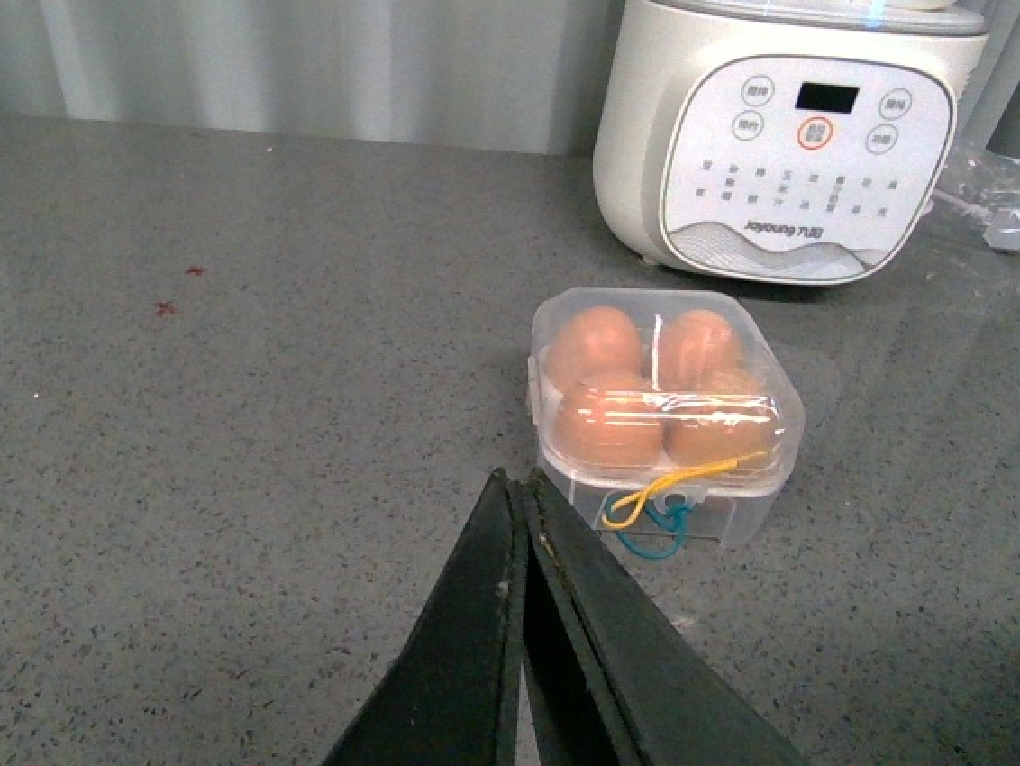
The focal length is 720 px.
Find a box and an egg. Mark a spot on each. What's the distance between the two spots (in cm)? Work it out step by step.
Box: at (665, 404), depth ≈ 26.1 cm
Egg: at (593, 343), depth ≈ 30.2 cm
Gap in the image plane ≈ 2.9 cm
Depth gap = 30.2 - 26.1 = 4.1 cm
Distance = √(gap in the image plane² + depth gap²) = √(2.9² + 4.1²) = 5.0 cm
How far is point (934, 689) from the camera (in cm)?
23.7
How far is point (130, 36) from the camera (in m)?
0.667
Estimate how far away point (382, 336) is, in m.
0.404
